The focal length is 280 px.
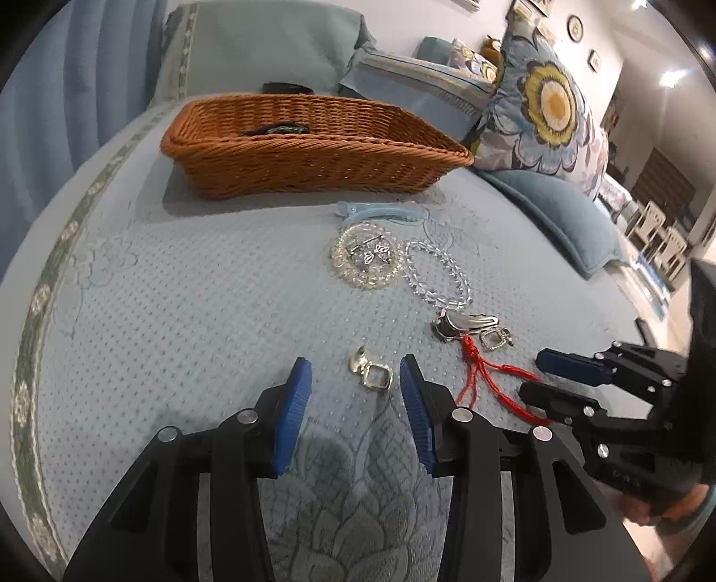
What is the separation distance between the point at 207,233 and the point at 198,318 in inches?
2.94

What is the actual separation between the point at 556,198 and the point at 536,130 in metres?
0.138

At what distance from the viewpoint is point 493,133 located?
1.312ft

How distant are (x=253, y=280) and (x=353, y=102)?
30.4cm

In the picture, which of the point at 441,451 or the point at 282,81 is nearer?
the point at 441,451

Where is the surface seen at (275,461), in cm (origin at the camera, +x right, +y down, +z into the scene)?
(-2.3, 4.7, 6.6)

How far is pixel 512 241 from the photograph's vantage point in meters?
0.279

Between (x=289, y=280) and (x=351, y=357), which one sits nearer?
(x=351, y=357)

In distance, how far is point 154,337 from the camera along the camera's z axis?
0.381 feet

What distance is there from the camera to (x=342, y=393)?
125 millimetres

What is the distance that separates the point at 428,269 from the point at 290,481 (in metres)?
0.163

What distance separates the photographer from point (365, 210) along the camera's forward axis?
0.702ft

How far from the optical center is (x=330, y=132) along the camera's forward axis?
31.7cm

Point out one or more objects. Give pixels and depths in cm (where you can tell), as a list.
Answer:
- round crystal brooch (367,262): 18.3 cm
- light blue hair clip (385,211): 22.2 cm
- wicker basket (313,148): 17.2 cm
- blue cushion (564,215): 35.9 cm
- clear bead bracelet (441,278)
- small gold earring (372,374): 13.5 cm

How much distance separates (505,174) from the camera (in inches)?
17.15

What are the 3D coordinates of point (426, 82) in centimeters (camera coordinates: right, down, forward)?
(18.3, -57.1, 55.4)

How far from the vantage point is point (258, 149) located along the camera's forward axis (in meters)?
0.156

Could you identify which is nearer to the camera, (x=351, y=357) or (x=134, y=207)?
(x=351, y=357)
